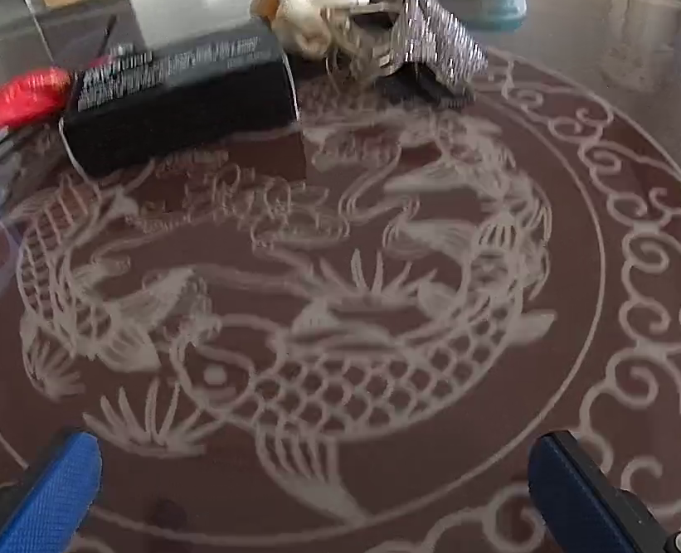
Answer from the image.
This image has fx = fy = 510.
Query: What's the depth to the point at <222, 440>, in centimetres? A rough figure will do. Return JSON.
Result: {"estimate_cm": 13}
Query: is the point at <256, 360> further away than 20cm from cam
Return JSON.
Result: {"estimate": false}
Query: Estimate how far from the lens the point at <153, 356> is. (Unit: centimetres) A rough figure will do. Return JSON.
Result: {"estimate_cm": 15}
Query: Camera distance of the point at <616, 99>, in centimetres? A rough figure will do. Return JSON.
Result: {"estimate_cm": 22}
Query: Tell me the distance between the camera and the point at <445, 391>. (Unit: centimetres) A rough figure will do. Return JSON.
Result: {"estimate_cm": 13}
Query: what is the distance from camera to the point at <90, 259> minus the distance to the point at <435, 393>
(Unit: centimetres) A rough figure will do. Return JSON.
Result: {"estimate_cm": 5}
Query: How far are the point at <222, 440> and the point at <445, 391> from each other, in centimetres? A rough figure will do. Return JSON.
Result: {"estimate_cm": 6}
